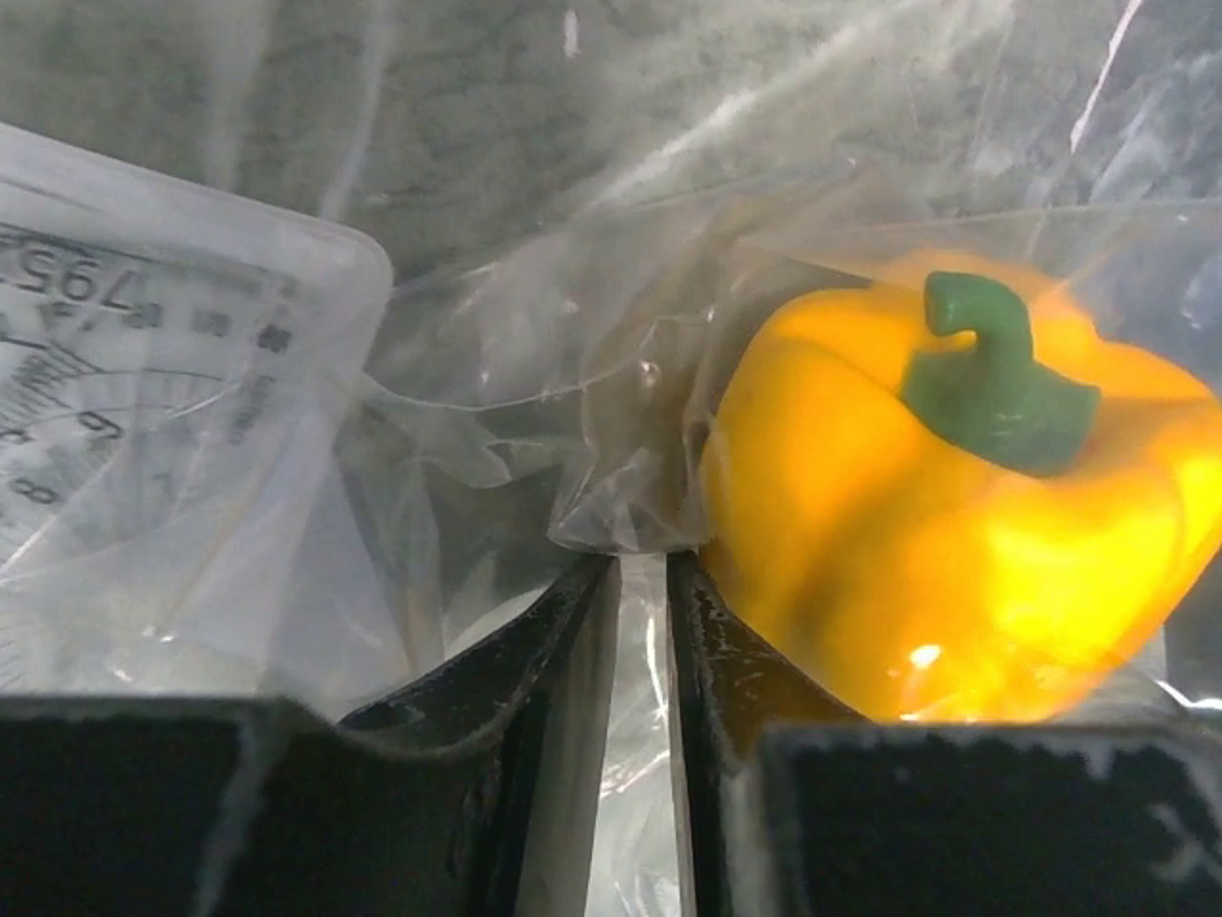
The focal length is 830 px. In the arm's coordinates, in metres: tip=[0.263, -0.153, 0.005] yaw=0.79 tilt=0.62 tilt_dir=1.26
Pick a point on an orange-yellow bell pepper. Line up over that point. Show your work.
Orange-yellow bell pepper: at (953, 535)
Spot straight below the gripper: (636, 560)
Gap right in the picture ≈ 0.014 m
Gap up in the picture ≈ 0.038 m
Picture right, in the arm's axes = (cos(yaw), sin(yaw)) = (cos(0.79), sin(0.79)) = (0.704, 0.710)
Picture up, in the arm's axes = (-sin(yaw), cos(yaw)) = (-0.710, 0.704)
Move = gap right × picture right + gap up × picture up = 0.014 × (0.704, 0.710) + 0.038 × (-0.710, 0.704) = (-0.017, 0.037) m
Goal = tip + move = (0.263, -0.153) + (-0.017, 0.037) = (0.246, -0.116) m
Length of the move = √((-0.017)² + 0.037²) = 0.041 m
Lined up already (within 0.02 m)? 0.041 ≥ 0.02, so no
